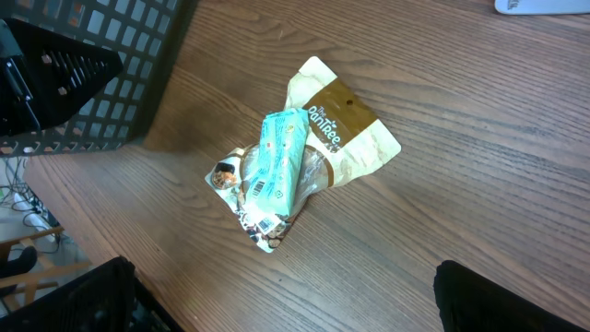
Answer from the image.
In pixel coordinates with the origin at the top-left and y increasing downward, which has the larger y value: the barcode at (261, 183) or the teal packet at (286, 124)?
[A] the teal packet
[B] the barcode
Answer: B
In a vertically flipped version of this photo, is the grey slatted basket at (138, 28) on the left or right?
[A] left
[B] right
Answer: A
